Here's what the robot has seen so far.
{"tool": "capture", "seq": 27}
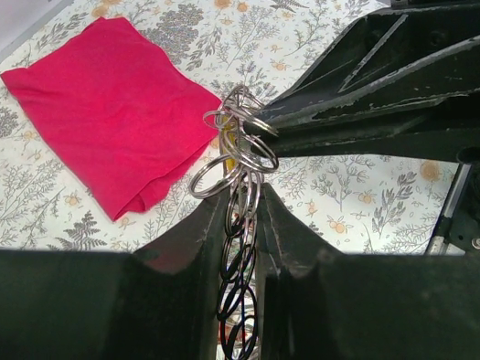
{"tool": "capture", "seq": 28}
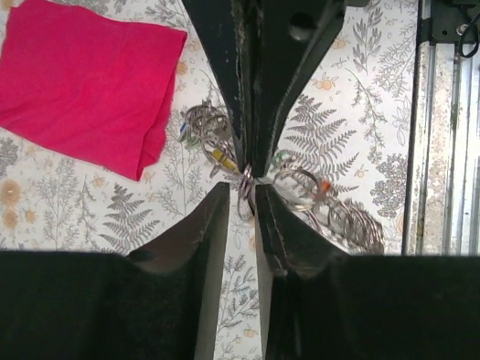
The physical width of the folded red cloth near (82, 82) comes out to 217 millimetres.
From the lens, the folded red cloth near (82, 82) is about 529 millimetres away.
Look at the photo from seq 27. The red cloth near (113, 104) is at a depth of 528 millimetres.
